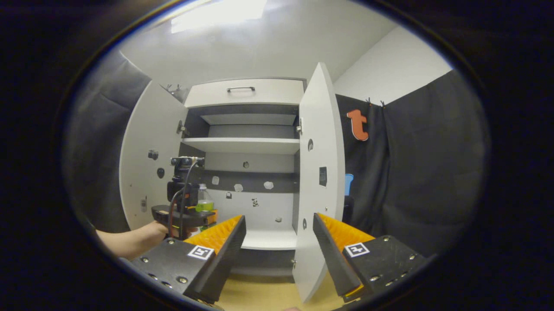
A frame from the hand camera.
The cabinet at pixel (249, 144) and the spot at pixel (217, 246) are 0.473 m apart.
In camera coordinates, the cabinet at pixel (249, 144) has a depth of 0.526 m.
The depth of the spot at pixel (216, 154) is 0.721 m.
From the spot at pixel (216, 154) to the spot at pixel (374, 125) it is 1.178 m.
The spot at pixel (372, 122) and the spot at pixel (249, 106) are 0.982 m apart.
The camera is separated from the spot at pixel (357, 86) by 1.349 m.
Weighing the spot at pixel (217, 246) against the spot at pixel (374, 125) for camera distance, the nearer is the spot at pixel (217, 246).
